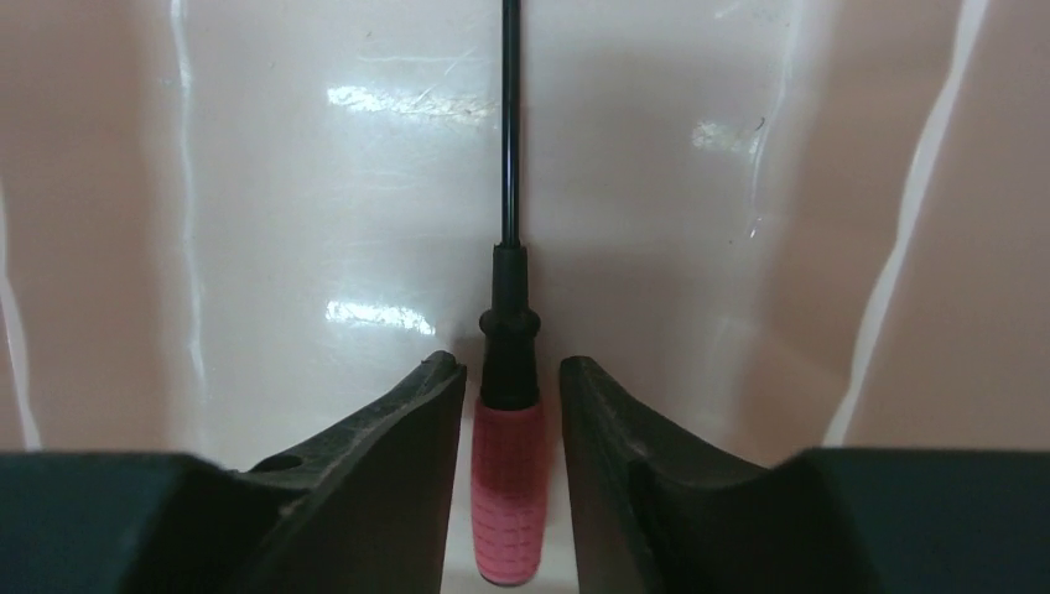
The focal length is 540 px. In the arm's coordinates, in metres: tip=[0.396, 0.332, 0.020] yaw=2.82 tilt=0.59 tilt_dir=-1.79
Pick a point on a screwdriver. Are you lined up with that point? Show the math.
Screwdriver: at (508, 483)
Spot straight below the gripper: (509, 362)
Error right in the image ≈ 0.001 m
Error up in the image ≈ -0.027 m
Image right, in the arm's axes = (cos(yaw), sin(yaw)) = (cos(2.82), sin(2.82)) = (-0.949, 0.316)
Image up, in the arm's axes = (-sin(yaw), cos(yaw)) = (-0.316, -0.949)
Move = error right · image right + error up · image up = 0.001 · (-0.949, 0.316) + (-0.027) · (-0.316, -0.949) = (0.008, 0.026) m
Target = tip + move = (0.396, 0.332) + (0.008, 0.026) = (0.404, 0.358) m
Length of the move = √(0.008² + 0.026²) = 0.027 m
Lined up (within 0.02 m)? 0.027 ≥ 0.02, so no
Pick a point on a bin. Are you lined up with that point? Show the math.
Bin: at (112, 223)
Spot straight below the gripper: (509, 362)
Error right in the image ≈ -0.110 m
Error up in the image ≈ 0.037 m
Image right, in the arm's axes = (cos(yaw), sin(yaw)) = (cos(2.82), sin(2.82)) = (-0.949, 0.316)
Image up, in the arm's axes = (-sin(yaw), cos(yaw)) = (-0.316, -0.949)
Move = error right · image right + error up · image up = -0.110 · (-0.949, 0.316) + 0.037 · (-0.316, -0.949) = (0.093, -0.070) m
Target = tip + move = (0.396, 0.332) + (0.093, -0.070) = (0.489, 0.262) m
Length of the move = √(0.093² + (-0.070)²) = 0.116 m
Lined up (within 0.02 m)? 0.116 ≥ 0.02, so no
